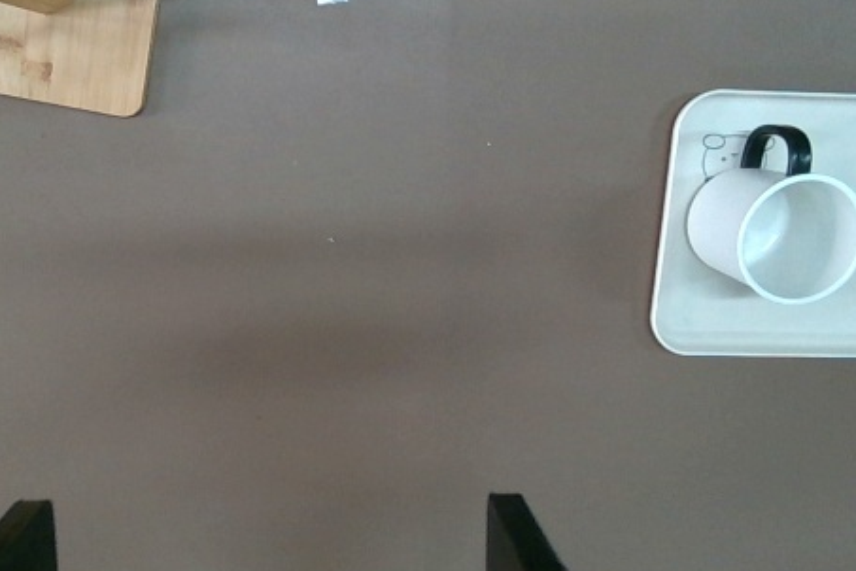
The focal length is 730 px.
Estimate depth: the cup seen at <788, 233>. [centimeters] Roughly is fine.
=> About 59 centimeters
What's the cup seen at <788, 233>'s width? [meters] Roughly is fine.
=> About 0.11 meters
